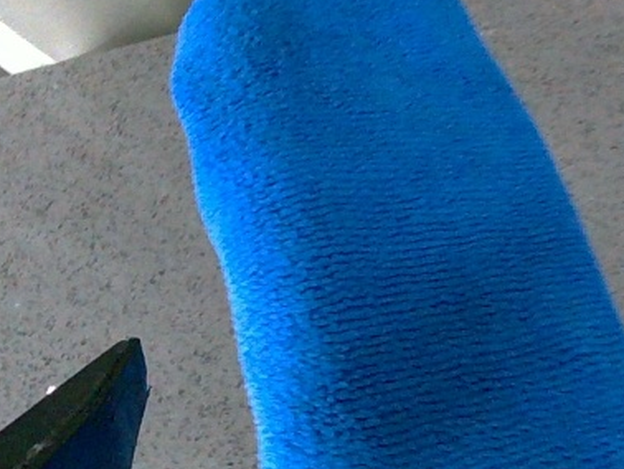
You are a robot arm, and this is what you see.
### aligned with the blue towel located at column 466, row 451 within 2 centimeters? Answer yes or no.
no

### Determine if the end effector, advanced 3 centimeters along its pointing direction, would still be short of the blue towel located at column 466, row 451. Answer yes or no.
no

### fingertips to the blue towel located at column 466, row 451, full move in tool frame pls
right: 1.6 centimeters, down: 3.5 centimeters, forward: 1.4 centimeters

